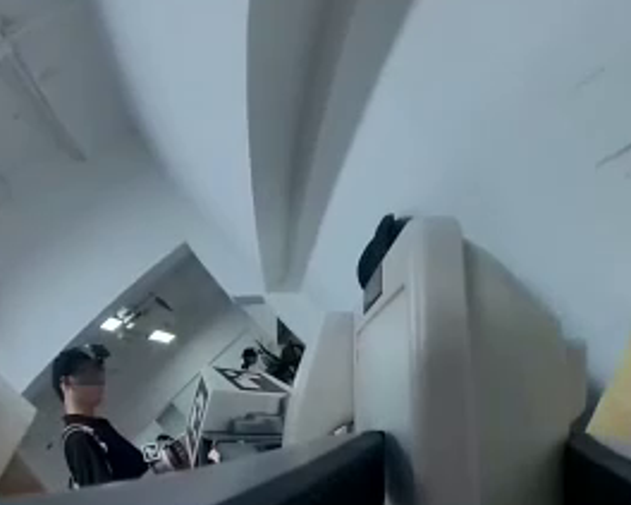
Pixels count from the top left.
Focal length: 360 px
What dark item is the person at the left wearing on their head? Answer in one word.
Cap
the depth at the surface at 543,72 in cm? Answer in JSON.
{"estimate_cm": 35.2}
What depth does the camera see the surface at 603,168 at in cm? Answer in JSON.
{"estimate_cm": 34.9}
Kindly provide the distance between the spot @ 455,477 and the surface at 340,463. (in cm) Answer in JSON.
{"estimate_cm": 2.6}
how much deeper in the frame is the surface at 199,240 than the spot @ 455,477
(in cm) Answer in JSON.
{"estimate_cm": 282.5}
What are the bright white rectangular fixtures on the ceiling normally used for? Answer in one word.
Lighting
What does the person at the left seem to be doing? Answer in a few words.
Standing and handling a patterned device
